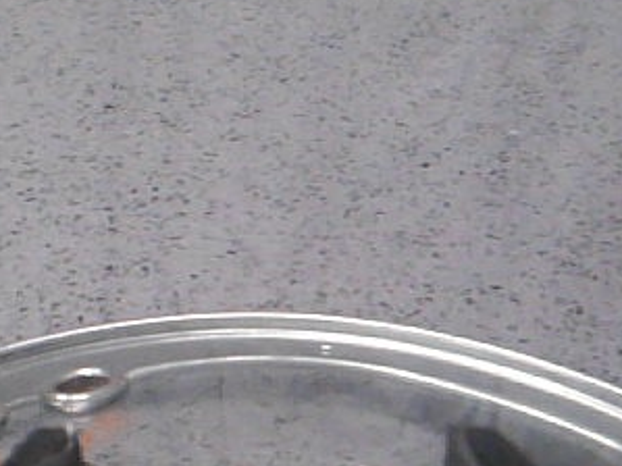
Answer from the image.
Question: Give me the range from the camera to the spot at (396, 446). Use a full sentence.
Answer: The camera sees the spot at (396, 446) at a depth of 23 centimetres.

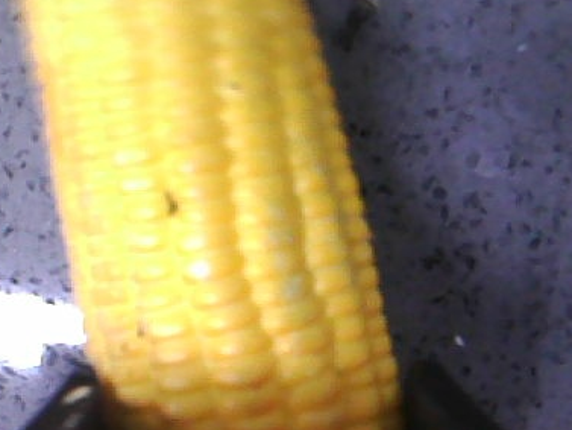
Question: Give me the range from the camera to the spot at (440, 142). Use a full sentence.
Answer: The camera sees the spot at (440, 142) at a depth of 15 centimetres.

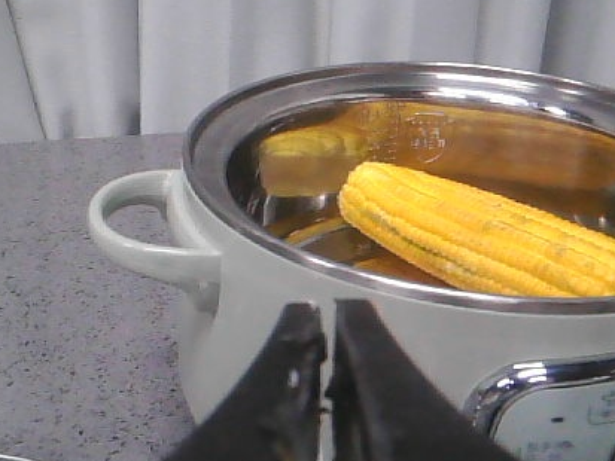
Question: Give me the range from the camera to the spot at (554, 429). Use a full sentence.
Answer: The camera sees the spot at (554, 429) at a depth of 22 centimetres.

